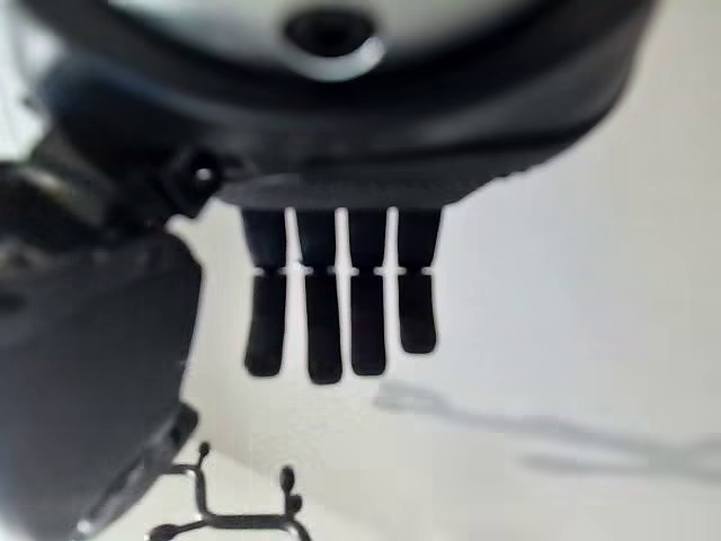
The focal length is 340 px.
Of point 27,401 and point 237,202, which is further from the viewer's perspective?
point 237,202

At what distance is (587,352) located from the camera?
0.450 meters

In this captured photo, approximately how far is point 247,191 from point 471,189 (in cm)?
5.3

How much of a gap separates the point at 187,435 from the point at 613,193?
49.6cm

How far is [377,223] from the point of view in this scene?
0.100m

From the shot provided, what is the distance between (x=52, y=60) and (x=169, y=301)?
0.123 ft

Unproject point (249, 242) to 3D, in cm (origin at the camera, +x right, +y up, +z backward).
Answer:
(-4.1, 1.4, -12.6)

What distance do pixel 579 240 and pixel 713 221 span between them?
124 mm

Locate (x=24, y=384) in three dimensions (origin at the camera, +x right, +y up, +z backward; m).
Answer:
(-0.046, -0.014, -0.045)

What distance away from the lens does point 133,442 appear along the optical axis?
67 mm

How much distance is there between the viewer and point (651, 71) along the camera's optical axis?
36.6 centimetres

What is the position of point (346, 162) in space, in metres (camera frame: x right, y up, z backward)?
(-0.002, 0.021, -0.061)

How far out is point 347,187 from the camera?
0.073 m

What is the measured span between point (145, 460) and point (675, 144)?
20.56 inches

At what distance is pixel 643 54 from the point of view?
365 mm

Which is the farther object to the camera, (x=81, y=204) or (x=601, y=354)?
(x=601, y=354)

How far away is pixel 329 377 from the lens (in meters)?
0.129

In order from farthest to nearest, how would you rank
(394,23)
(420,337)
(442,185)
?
(420,337), (442,185), (394,23)

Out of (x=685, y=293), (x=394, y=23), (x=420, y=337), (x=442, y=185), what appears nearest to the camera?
(x=394, y=23)

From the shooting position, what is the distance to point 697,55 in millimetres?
339

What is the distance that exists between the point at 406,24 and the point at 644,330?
0.509 meters

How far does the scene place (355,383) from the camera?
671 millimetres
